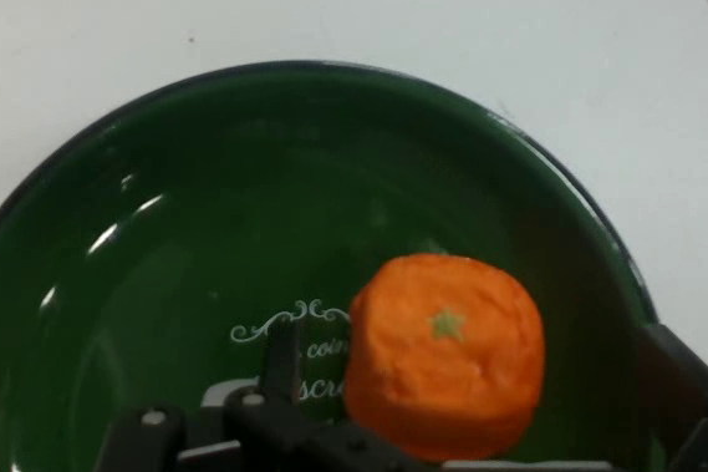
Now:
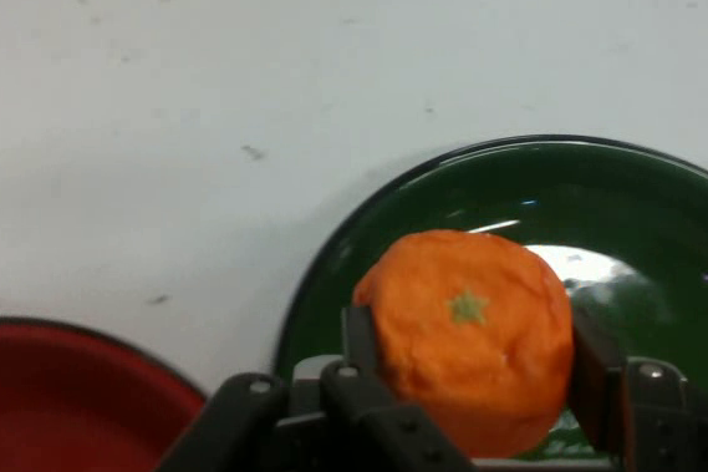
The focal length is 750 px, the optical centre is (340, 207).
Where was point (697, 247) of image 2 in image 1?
[467, 189]
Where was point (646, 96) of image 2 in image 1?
[434, 19]
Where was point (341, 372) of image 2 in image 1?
on the gripper
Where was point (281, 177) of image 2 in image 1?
[6, 117]
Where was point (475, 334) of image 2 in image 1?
moved
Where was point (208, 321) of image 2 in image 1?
out of view
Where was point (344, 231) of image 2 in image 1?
[36, 175]
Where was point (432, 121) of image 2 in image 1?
[189, 50]
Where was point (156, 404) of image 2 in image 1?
out of view
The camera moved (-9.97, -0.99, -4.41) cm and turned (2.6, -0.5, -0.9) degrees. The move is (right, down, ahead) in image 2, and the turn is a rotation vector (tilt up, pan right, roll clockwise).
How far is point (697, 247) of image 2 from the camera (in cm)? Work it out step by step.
Same point in image 1: (467, 189)
Lens distortion: small
With the camera's turn undone = (467, 189) rotated by (-2.6, 0.5, 0.9) degrees = (474, 225)
Shift in x = 474 − 697 = -223 px
Pixels from centre = 474 − 340 = 134 px
Depth = (focal length × move right − pixels from centre × move ahead) / shift = (750 × (-9.97) − 134 × (-4.41)) / (-223) = (-7477.5 − (-590.94)) / (-223) = -6886.56 / (-223) = 30.9 cm
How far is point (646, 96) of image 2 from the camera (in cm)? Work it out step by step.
Same point in image 1: (434, 19)
Lens distortion: small
With the camera's turn undone = (434, 19) rotated by (-2.6, 0.5, 0.9) degrees = (442, 56)
Shift in x = 442 − 646 = -204 px
Pixels from centre = 442 − 340 = 102 px
Depth = (focal length × move right − pixels from centre × move ahead) / shift = (750 × (-9.97) − 102 × (-4.41)) / (-204) = (-7477.5 − (-449.82)) / (-204) = -7027.68 / (-204) = 34.4 cm
